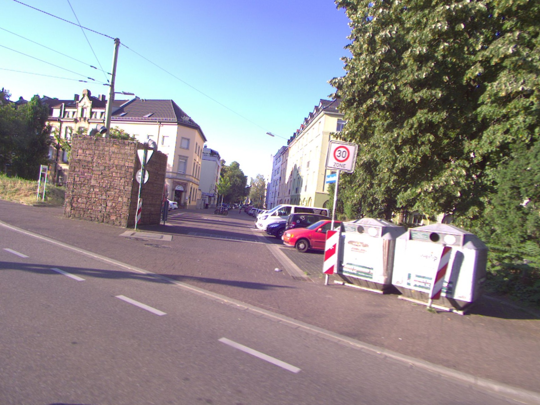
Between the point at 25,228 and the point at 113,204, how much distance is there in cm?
401

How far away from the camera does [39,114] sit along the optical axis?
37.8 meters

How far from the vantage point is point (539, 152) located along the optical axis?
822 centimetres

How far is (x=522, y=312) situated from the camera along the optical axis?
7.25m

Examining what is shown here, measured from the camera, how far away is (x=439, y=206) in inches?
420

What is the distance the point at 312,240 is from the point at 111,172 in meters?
8.80

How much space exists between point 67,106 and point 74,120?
13.4ft

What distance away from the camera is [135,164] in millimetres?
13814

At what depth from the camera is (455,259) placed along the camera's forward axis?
6.48 metres

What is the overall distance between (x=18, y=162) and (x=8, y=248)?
1477 inches

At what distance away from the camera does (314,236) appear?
13.7 m

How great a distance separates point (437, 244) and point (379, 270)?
70.7 inches

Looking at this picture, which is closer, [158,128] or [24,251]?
[24,251]

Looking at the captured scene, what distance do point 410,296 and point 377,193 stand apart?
6.95m

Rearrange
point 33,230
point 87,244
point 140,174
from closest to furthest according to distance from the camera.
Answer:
1. point 87,244
2. point 33,230
3. point 140,174

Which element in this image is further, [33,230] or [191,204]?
[191,204]

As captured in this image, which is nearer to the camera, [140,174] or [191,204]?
[140,174]

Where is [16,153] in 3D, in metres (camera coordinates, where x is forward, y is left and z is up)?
(38.48, 29.92, 5.62)

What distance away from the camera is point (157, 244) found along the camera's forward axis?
10.4 m

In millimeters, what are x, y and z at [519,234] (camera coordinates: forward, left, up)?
(8284, -6038, -749)

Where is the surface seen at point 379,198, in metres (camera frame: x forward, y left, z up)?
(14.73, -4.75, 0.15)

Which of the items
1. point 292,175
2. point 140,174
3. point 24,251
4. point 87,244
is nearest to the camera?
point 24,251

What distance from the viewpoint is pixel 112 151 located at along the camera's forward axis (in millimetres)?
13836
